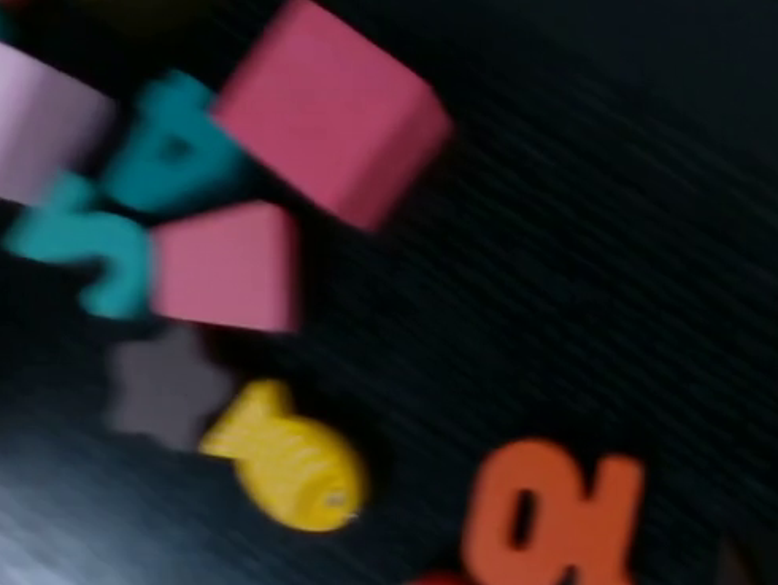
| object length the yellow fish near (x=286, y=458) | 1.8 inches |
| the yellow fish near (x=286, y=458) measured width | 1.2 inches |
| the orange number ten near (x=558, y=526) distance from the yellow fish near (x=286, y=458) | 3.0 inches |
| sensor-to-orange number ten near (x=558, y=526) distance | 9.8 inches |
